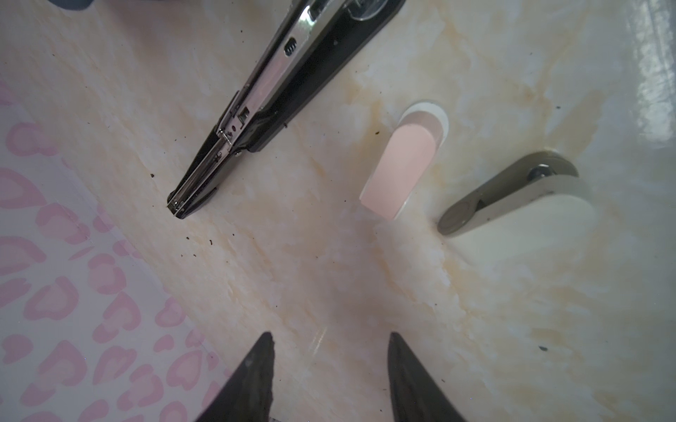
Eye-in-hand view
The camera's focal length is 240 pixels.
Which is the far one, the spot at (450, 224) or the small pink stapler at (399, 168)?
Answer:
the spot at (450, 224)
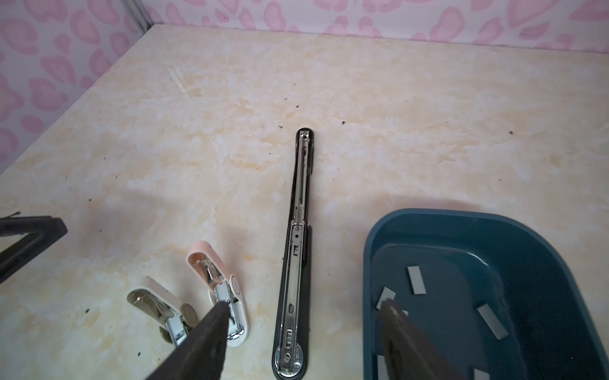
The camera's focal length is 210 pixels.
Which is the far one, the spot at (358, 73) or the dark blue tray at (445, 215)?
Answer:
the spot at (358, 73)
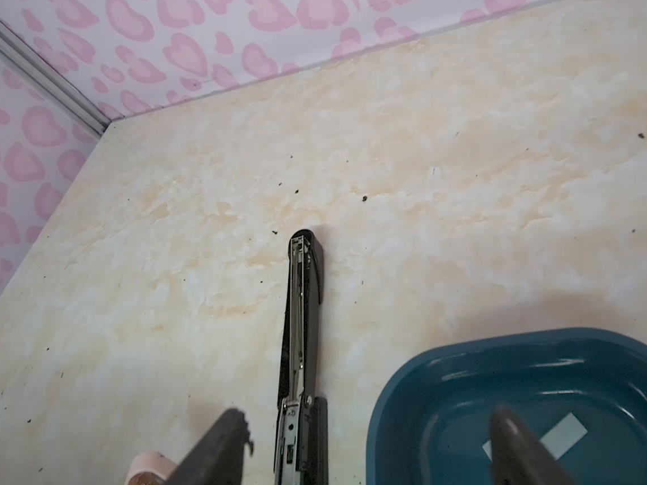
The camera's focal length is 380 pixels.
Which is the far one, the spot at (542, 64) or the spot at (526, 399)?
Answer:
the spot at (542, 64)
